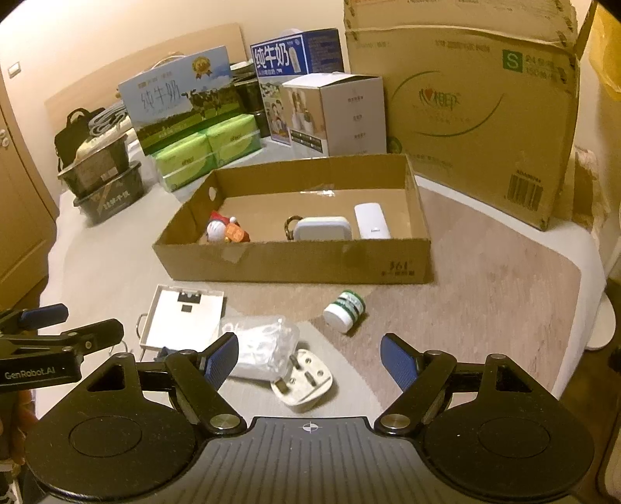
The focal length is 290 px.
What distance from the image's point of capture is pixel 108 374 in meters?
0.067

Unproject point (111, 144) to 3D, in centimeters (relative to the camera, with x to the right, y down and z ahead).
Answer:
(-45.8, -28.3, 50.5)

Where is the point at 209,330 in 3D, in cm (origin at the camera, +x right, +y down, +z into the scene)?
(-11.1, 6.8, 29.8)

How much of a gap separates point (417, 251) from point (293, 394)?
7.01 inches

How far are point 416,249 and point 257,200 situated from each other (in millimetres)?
307

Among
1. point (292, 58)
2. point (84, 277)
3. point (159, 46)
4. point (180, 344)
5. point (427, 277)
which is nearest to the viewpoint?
point (180, 344)

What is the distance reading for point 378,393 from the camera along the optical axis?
23.2 centimetres

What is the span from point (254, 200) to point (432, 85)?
0.352m

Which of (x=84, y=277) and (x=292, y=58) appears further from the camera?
(x=292, y=58)

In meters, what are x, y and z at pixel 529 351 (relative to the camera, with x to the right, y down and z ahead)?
(0.216, 0.082, 0.219)

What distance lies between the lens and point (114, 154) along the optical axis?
0.525 m

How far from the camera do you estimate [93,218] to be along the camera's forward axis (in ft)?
1.848

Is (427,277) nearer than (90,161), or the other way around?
(427,277)

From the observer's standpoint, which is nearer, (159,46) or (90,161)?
(90,161)

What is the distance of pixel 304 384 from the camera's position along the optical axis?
0.230 m

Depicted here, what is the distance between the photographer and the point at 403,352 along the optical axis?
4.02 inches

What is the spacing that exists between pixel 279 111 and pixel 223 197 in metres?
0.279

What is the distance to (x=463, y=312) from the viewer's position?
272 millimetres

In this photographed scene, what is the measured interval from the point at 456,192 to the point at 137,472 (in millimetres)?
504

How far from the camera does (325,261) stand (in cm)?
30.3

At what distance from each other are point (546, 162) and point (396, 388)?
1.128 feet

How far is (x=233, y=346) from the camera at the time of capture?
0.116 m

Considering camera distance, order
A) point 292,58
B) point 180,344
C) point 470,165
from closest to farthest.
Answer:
point 180,344 < point 470,165 < point 292,58
